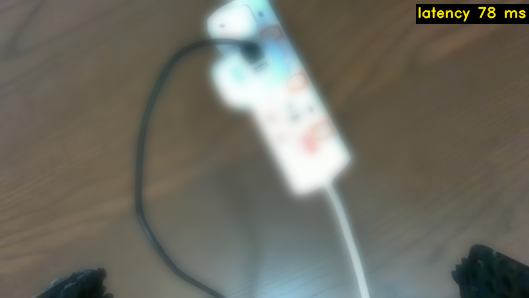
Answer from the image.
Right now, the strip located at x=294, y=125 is 10.3 in from the gripper tips.
